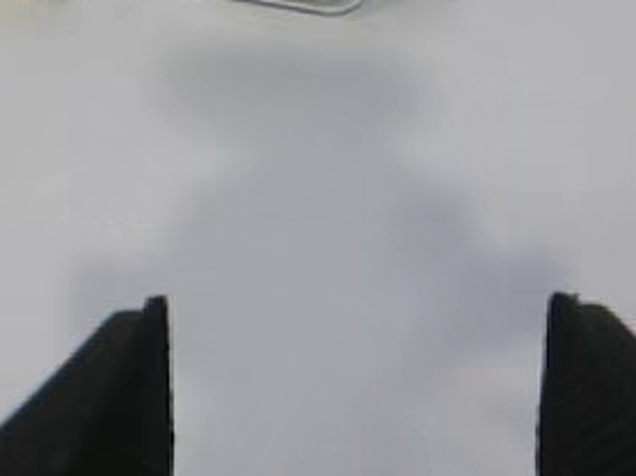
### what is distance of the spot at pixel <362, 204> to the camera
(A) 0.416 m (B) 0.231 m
(A)

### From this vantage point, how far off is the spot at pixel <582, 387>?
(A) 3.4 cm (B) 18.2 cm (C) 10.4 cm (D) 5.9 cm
(C)

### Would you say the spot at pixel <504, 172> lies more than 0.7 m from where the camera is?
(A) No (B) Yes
(A)

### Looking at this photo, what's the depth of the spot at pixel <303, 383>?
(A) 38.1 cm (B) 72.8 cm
(A)

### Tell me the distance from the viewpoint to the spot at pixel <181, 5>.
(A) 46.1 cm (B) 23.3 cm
(A)

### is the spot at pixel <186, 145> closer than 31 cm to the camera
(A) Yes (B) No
(B)

